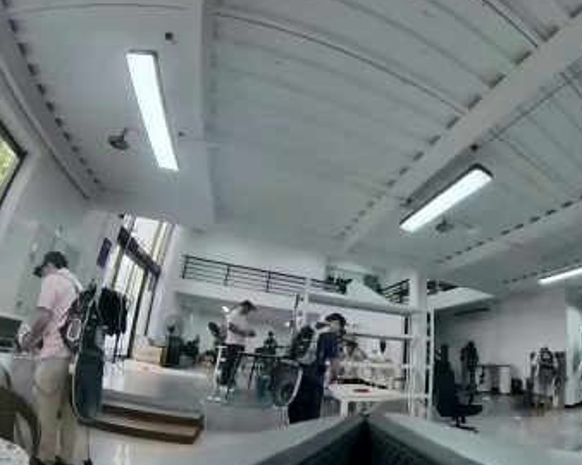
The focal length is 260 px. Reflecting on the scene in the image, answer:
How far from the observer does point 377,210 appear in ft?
9.783

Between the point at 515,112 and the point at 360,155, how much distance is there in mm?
1392

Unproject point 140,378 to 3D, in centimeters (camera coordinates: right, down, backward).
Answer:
(-289.4, 245.8, -418.7)

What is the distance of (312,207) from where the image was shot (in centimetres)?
344.3

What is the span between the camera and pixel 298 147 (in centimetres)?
252.8

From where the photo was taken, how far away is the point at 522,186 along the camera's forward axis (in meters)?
2.072

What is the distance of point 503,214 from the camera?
8.371ft

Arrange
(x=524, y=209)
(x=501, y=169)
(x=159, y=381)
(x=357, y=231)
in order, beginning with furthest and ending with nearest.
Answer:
1. (x=159, y=381)
2. (x=357, y=231)
3. (x=524, y=209)
4. (x=501, y=169)

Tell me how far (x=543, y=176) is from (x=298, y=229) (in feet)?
10.682

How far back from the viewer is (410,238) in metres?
3.650

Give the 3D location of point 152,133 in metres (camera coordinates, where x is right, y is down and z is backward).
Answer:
(-1.118, -0.803, -2.071)

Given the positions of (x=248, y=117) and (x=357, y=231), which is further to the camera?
(x=357, y=231)

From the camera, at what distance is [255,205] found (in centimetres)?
366.5

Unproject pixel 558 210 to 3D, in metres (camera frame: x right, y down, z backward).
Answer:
(3.093, -0.440, -2.095)

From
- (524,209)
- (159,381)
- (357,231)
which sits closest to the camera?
(524,209)

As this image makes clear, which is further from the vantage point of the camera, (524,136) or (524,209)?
(524,209)

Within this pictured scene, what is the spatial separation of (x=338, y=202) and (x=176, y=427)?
321.2 cm

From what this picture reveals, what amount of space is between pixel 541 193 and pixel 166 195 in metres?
4.687

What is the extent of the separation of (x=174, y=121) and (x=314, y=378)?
2608mm

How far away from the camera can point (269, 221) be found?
157.36 inches

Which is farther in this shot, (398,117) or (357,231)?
(357,231)

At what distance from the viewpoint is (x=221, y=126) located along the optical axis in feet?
8.063

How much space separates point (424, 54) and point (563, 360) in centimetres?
617.6
